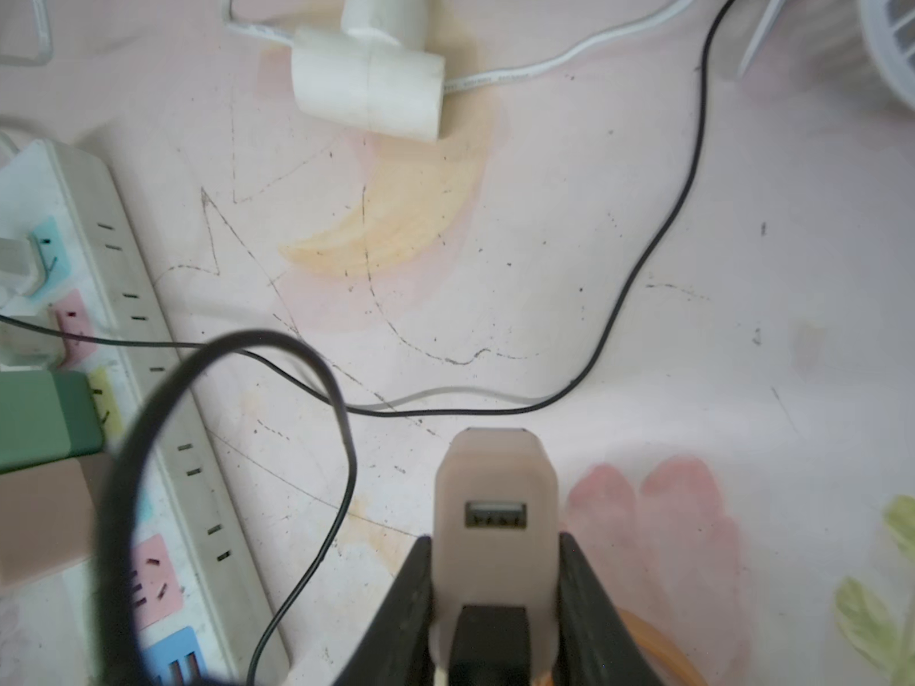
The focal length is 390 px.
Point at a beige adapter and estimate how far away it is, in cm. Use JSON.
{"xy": [497, 494], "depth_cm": 7.9}
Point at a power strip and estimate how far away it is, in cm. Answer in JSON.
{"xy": [51, 196], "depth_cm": 20.4}
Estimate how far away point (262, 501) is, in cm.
20.4
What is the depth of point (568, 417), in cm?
17.8
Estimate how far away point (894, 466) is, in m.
0.159
